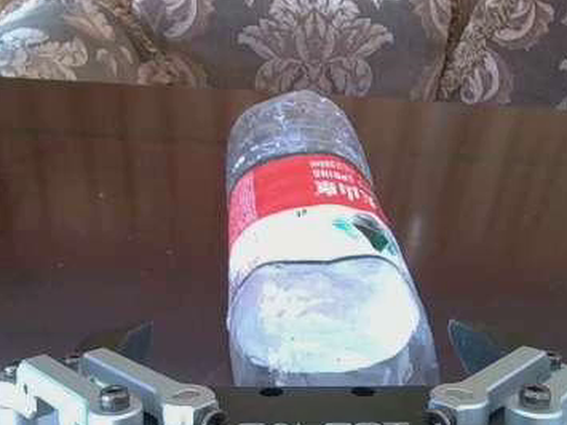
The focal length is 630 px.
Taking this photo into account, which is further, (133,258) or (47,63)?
(47,63)

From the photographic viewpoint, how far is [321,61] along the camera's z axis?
1310mm

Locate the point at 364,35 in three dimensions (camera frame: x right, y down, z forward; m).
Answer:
(0.170, -0.370, 1.304)

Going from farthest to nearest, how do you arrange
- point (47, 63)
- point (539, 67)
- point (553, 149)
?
point (539, 67), point (47, 63), point (553, 149)

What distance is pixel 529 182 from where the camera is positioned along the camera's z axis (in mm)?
352

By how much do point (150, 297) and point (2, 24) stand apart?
1074 mm

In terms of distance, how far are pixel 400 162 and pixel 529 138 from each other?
9.3 centimetres

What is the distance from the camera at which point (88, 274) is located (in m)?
0.276

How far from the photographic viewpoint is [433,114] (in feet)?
1.355

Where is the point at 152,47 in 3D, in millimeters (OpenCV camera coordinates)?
(-272, -344, 1286)

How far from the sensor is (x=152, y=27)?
127.2cm

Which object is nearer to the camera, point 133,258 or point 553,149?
point 133,258

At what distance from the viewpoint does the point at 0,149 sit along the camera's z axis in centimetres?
35.5

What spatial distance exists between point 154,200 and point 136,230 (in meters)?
0.025

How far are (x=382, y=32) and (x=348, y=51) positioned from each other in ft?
0.264

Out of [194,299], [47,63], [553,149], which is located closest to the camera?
[194,299]

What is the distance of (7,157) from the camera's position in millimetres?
350

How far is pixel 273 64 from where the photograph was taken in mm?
1306

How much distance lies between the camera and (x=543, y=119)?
16.32 inches

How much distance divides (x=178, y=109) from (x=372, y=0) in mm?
1014

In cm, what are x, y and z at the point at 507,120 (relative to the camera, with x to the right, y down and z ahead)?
(14.6, -6.0, 41.2)

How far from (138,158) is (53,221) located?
0.067 metres
